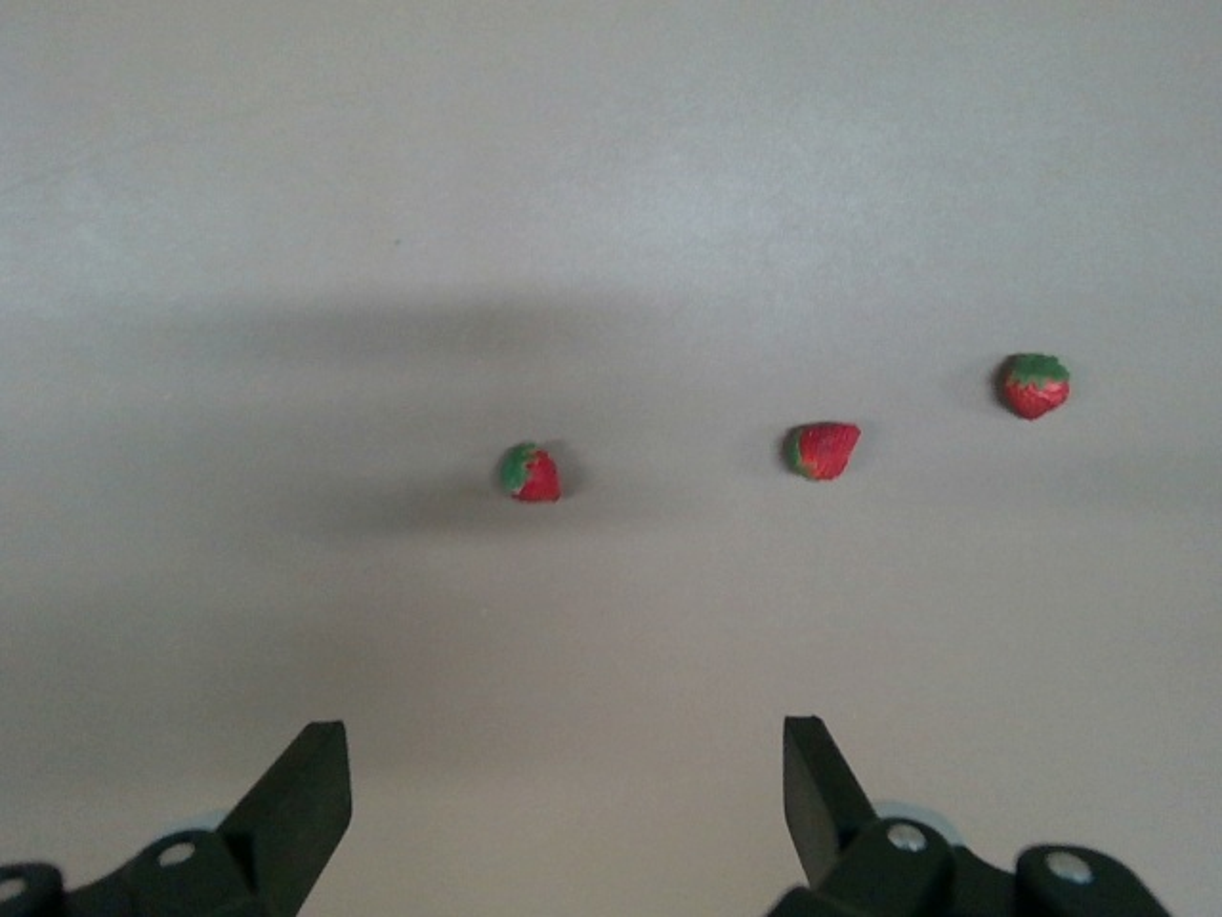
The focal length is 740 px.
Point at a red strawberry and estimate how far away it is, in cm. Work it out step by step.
Pixel: (527, 469)
Edges: (530, 444), (530, 501)
Apparent span = 501 - 444 = 57 px
True span ~ 3.2 cm
Depth = focal length * true span / apparent span = 740 * 3.2 / 57 = 41.5 cm
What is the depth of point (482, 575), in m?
0.441
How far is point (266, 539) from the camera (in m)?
0.435
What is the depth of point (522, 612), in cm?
44.7
